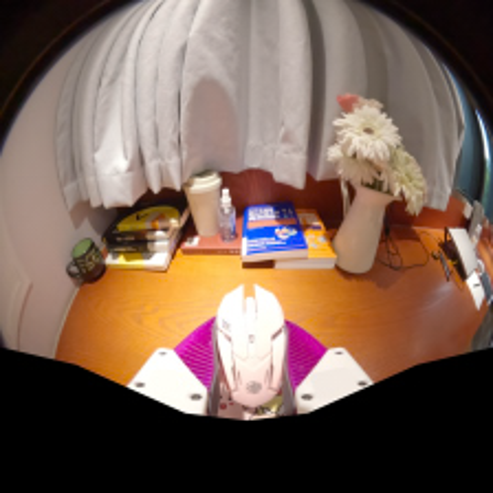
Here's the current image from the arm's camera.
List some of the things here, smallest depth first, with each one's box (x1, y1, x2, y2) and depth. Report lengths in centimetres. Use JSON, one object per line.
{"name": "white flower", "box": [335, 106, 401, 163], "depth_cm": 21.3}
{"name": "pink flower", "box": [337, 95, 361, 112], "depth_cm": 23.0}
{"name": "white flower", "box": [328, 143, 379, 185], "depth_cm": 27.2}
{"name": "dark green mug", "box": [66, 238, 106, 282], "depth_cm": 36.7}
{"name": "white vase", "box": [332, 187, 398, 273], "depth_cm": 38.3}
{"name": "yellow book", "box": [275, 209, 337, 269], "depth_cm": 42.3}
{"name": "clear spray bottle", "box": [220, 189, 235, 242], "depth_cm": 43.0}
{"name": "black book", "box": [106, 240, 169, 253], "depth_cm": 45.2}
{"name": "blue book", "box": [242, 202, 308, 262], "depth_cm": 46.0}
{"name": "red book", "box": [180, 216, 242, 255], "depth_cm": 48.8}

